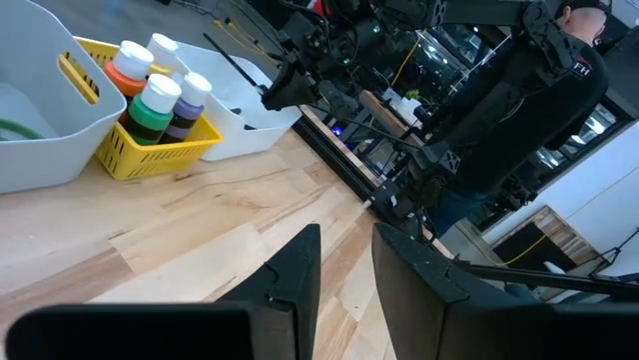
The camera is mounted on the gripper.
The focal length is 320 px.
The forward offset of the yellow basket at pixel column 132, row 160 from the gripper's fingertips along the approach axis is 17.1 cm.
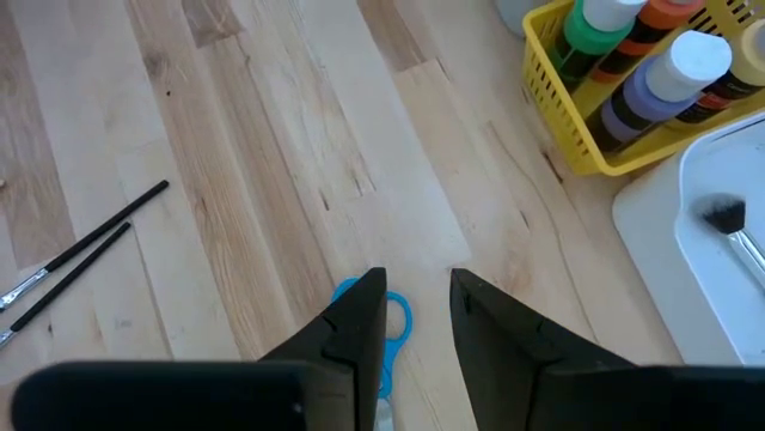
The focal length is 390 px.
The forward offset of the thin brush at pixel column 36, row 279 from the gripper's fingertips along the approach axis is 14.7 cm.
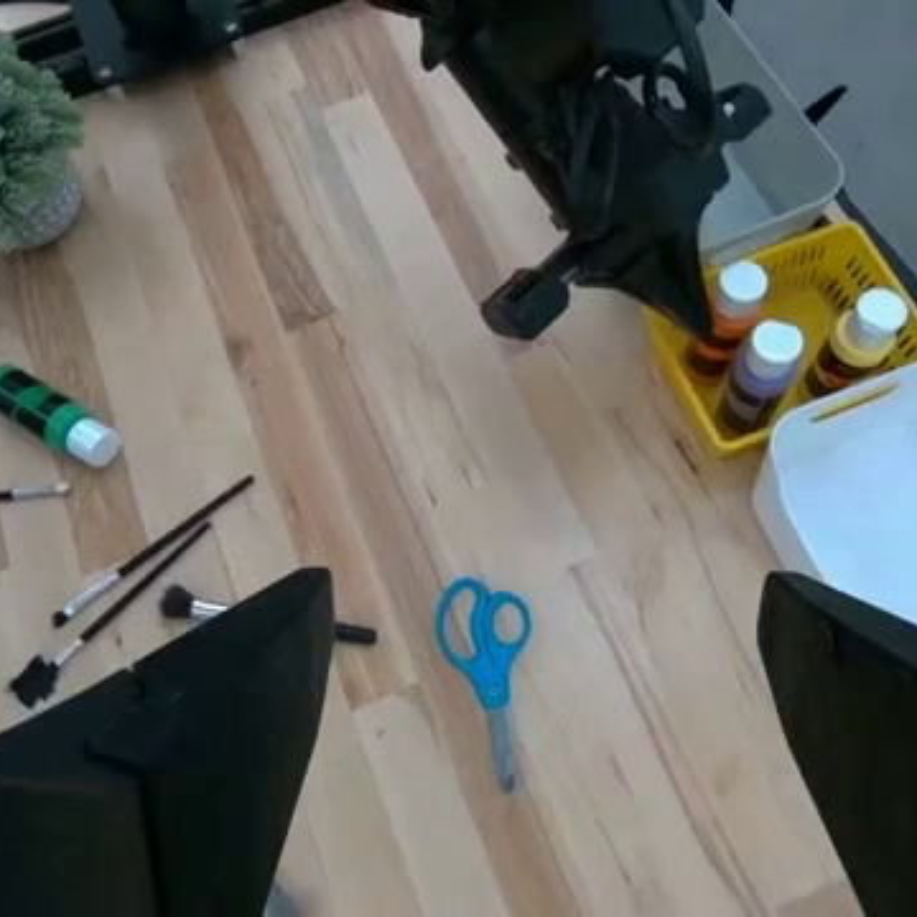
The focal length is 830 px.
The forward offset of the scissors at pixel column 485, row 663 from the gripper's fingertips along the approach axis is 32.0 cm.
